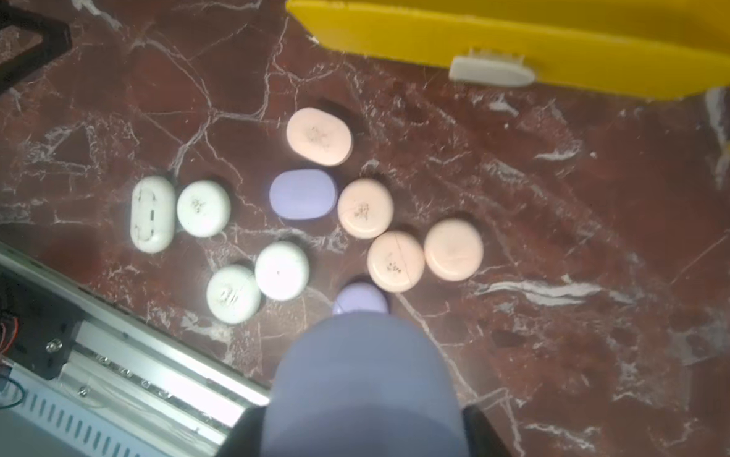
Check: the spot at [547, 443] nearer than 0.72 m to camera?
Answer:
yep
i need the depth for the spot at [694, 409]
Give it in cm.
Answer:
36.0 cm
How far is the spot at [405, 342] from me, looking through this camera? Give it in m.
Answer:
0.094 m
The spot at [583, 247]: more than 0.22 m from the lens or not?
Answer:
yep
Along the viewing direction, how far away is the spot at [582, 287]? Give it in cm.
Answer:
36.4 cm
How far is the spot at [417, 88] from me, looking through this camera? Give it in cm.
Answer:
36.8 cm
